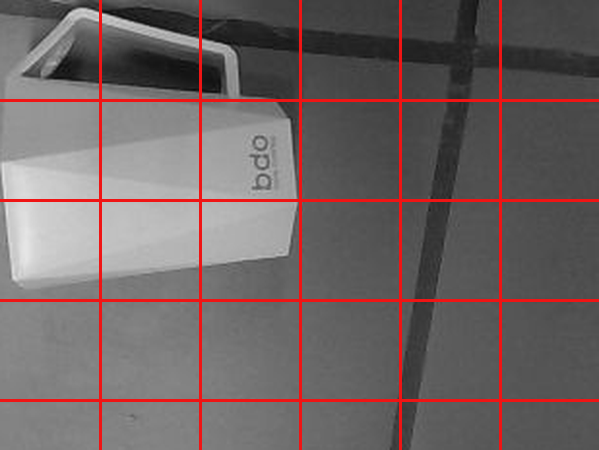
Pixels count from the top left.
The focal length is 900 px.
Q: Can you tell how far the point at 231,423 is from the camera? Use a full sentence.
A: The range from the camera to the point at 231,423 is 42.7 cm.
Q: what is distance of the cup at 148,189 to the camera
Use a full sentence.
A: The cup at 148,189 appears at a camera distance of 31.8 cm.
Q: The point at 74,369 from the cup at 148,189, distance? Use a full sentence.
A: From the point at 74,369 to the cup at 148,189 it is 12.9 cm.
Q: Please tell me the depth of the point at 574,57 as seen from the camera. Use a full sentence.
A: From the viewpoint of this photo, the point at 574,57 is 39.9 cm away.
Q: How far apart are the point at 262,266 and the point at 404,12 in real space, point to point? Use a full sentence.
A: Going straight from the point at 262,266 to the point at 404,12 covers 12.7 cm.
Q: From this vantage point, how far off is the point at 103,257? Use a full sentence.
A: From where the picture was taken, the point at 103,257 is about 32.0 cm away.
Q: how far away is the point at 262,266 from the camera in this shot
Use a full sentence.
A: The point at 262,266 has a depth from the camera of 40.7 cm.
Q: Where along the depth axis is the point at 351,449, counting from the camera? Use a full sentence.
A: Along the camera's viewing axis, the point at 351,449 is 44.0 cm out.
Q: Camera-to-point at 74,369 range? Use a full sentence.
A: Measured from the camera, the point at 74,369 is 40.8 cm away.
